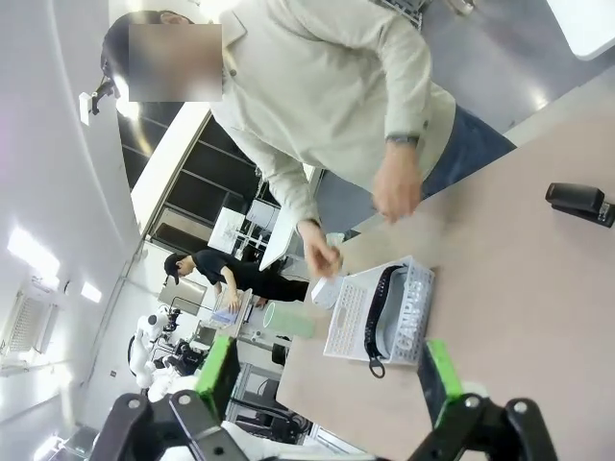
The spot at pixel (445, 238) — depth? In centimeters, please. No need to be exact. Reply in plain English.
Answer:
The range from the camera to the spot at pixel (445, 238) is 77 centimeters.
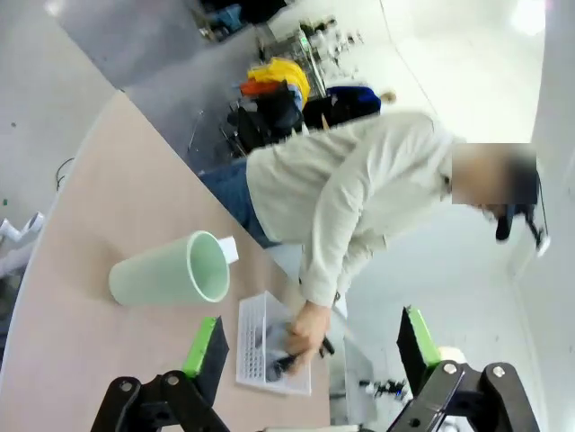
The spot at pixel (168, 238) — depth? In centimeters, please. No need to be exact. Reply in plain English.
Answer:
The range from the camera to the spot at pixel (168, 238) is 57 centimeters.
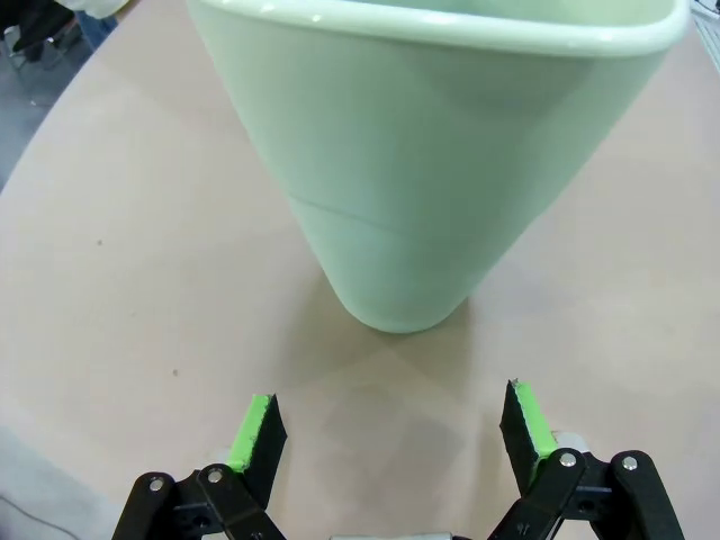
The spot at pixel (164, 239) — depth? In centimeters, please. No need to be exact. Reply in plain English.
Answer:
The range from the camera to the spot at pixel (164, 239) is 20 centimeters.
